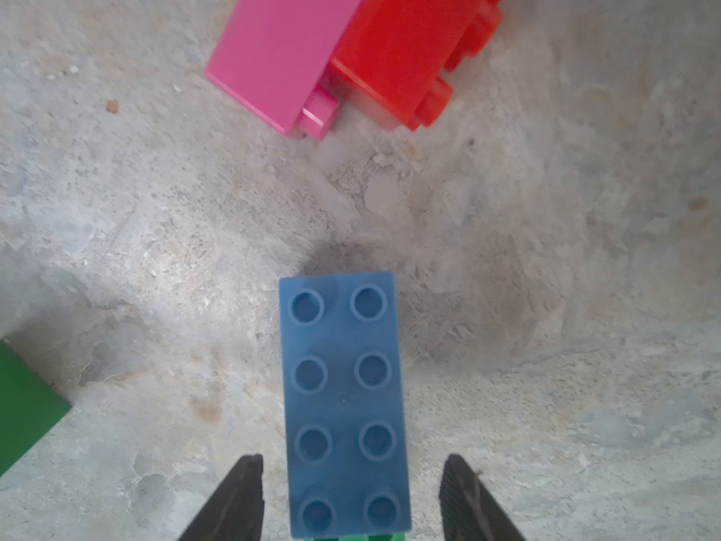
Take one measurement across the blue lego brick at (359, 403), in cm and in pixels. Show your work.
Actual size ~ 2.9 cm
Edge pixels: (285, 409), (402, 401)
Size in the image = sqrt((402 - 285)**2 + (409 - 401)**2) = 117 px
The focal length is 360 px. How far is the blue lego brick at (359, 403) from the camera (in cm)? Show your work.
Distance = focal length * actual size / size in the image = 360 * 2.9 / 117 = 8.9 cm
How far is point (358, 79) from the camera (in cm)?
7.3
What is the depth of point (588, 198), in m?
0.112
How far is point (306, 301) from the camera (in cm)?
9.2
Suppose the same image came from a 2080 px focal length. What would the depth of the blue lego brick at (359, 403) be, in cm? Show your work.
Distance = focal length * actual size / size in the image = 2080 * 2.9 / 117 = 51.6 cm
